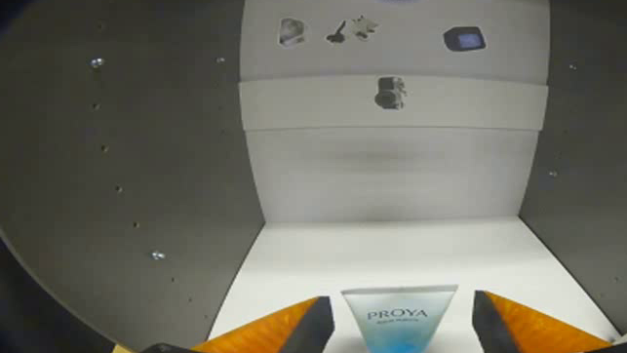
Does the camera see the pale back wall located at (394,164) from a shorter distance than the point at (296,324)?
No

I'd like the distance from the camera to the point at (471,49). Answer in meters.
Somewhere near 0.324 meters.

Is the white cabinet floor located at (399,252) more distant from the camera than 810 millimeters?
No

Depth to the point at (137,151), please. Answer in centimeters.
It's roughly 20.7 centimeters from the lens.

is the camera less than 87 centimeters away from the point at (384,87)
Yes

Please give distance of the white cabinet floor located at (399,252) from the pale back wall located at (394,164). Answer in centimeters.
They're about 10.6 centimeters apart.

